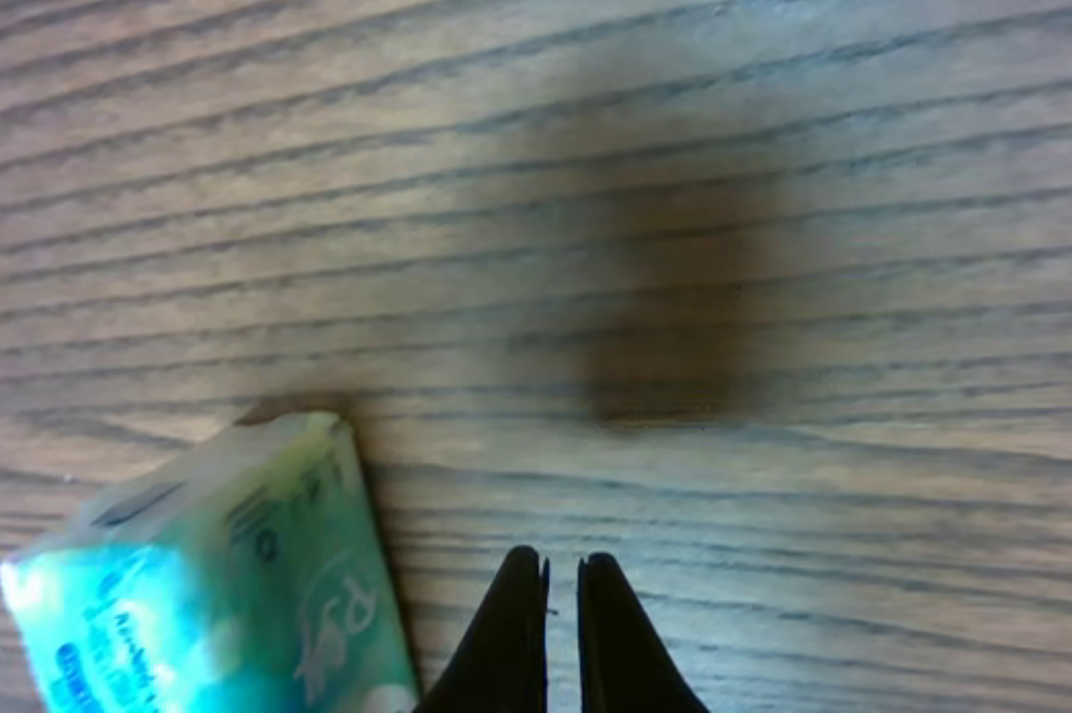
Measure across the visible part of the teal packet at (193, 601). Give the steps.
True size ≈ 5.5 cm
Edges: (26, 643), (382, 554)
Size in pixels = √((382 - 26)² + (643 - 554)²) = 367 px
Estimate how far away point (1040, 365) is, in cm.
10.6
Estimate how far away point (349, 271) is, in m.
0.120
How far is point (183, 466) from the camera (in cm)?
10.5
